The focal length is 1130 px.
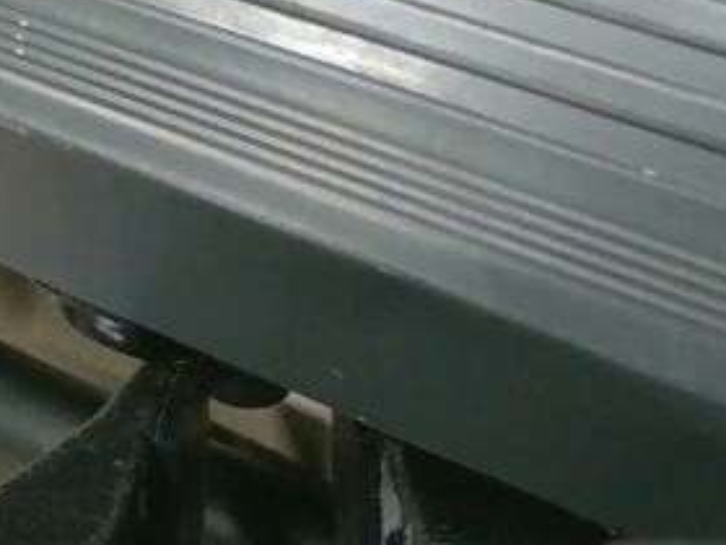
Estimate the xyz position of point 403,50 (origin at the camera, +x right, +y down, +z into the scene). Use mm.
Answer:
(3, -20, 99)

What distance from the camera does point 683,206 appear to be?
0.315 ft

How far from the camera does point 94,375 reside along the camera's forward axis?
0.520ft

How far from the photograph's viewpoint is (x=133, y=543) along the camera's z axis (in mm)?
79

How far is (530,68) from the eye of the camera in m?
0.098

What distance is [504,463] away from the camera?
0.099 metres

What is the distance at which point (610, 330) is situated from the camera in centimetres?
9.6

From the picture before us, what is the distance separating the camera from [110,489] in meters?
0.089

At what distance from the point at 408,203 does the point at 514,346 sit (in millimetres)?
15

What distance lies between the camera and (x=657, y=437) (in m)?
0.093

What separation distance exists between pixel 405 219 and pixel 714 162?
2.6cm

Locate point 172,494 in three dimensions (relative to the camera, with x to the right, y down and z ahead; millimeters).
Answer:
(-16, 19, 95)

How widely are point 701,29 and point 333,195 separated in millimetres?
34

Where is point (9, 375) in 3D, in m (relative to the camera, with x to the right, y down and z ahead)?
(-0.049, 0.014, 0.153)

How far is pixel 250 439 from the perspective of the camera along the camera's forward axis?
0.146 meters
